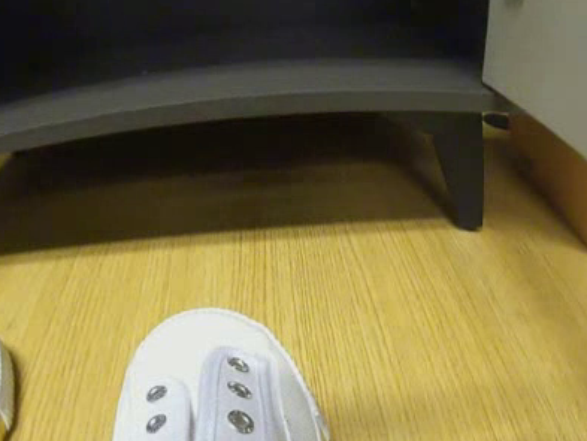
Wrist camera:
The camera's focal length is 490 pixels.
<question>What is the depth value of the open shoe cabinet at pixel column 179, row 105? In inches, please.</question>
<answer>10.3 inches.</answer>
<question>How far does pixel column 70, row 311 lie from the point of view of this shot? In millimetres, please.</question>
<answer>282 millimetres.</answer>
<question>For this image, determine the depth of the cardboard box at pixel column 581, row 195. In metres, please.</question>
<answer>0.330 metres.</answer>
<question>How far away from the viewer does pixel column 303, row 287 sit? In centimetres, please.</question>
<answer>30.1 centimetres.</answer>
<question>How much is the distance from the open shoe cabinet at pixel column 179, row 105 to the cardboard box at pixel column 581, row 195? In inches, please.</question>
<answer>12.0 inches.</answer>
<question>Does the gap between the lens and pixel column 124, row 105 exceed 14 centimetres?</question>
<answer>Yes.</answer>
